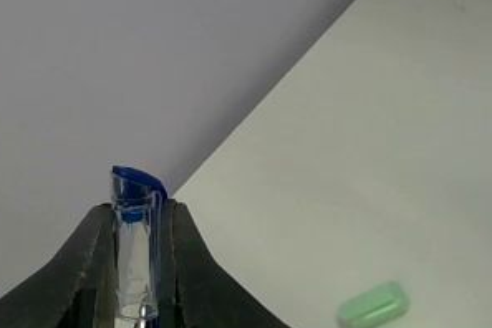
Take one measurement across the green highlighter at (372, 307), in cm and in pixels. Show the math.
Real size: about 5.0 cm
Opposite edges: (338, 324), (405, 293)
Size in pixels = sqrt((405 - 338)^2 + (324 - 293)^2) = 74 px
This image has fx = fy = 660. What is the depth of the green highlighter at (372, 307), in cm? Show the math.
Distance from the camera = focal length * real size / size in pixels = 660 * 5.0 / 74 = 44.6 cm
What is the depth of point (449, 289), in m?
0.438
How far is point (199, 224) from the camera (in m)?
0.627
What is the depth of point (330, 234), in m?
0.527
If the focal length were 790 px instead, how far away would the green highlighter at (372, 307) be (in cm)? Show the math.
Distance from the camera = focal length * real size / size in pixels = 790 * 5.0 / 74 = 53.4 cm
